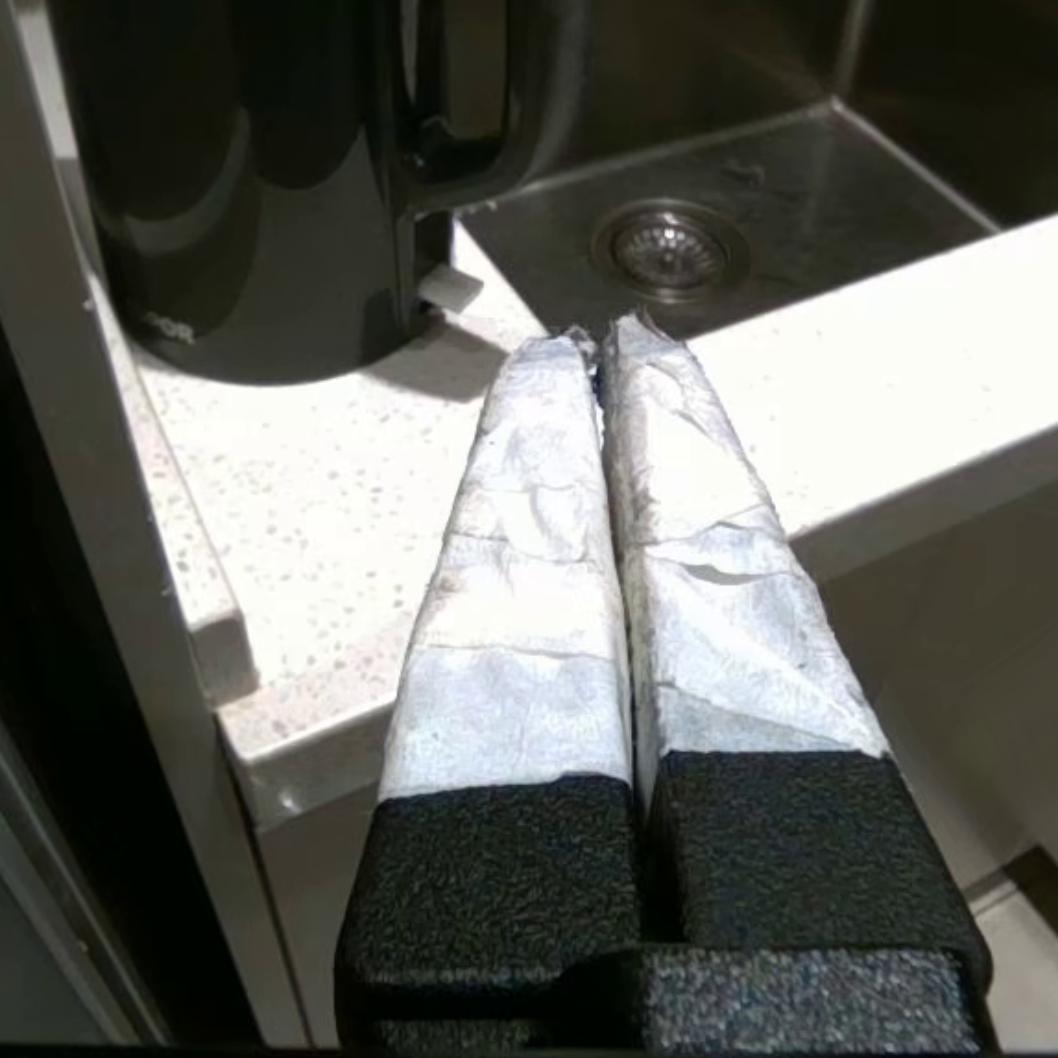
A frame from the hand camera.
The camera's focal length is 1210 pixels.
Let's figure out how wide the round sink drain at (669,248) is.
11.0 centimeters
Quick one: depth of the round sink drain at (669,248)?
87.6 centimeters
